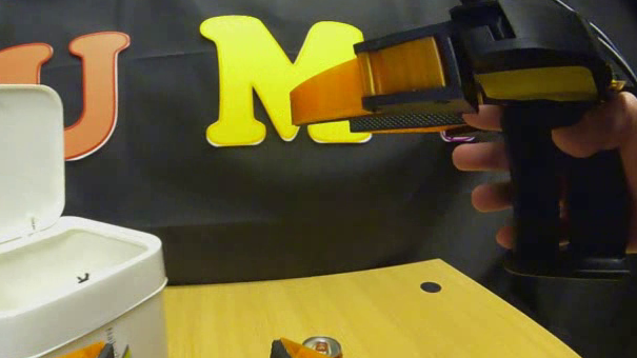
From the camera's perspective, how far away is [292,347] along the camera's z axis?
0.422 ft

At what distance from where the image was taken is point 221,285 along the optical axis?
2.221 feet

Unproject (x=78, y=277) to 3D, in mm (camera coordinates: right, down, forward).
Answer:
(-290, 139, 322)

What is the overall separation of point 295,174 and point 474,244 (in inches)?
25.28

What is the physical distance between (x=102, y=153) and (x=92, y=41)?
0.267m

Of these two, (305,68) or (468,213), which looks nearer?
(305,68)

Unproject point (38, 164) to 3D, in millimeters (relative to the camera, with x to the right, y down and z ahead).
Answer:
(-318, -28, 292)

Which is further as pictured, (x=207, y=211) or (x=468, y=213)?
(x=468, y=213)

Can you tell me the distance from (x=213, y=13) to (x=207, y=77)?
162 millimetres

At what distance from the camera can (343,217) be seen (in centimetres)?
73.2

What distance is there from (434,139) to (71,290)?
0.800 m

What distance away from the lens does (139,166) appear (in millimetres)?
560

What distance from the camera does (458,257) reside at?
92.6cm

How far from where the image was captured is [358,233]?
758mm

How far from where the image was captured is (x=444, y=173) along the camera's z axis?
0.832m

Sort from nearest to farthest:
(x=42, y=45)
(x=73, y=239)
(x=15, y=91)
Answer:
(x=15, y=91) < (x=73, y=239) < (x=42, y=45)

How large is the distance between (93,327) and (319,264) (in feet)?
1.914

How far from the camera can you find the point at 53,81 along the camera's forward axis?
0.481 metres

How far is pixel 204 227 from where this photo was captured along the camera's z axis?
0.622 metres

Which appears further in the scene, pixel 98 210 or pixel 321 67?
pixel 321 67

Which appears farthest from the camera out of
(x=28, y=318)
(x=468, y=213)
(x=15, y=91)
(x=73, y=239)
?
(x=468, y=213)

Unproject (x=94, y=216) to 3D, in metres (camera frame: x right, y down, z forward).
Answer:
(-0.421, 0.077, 0.533)
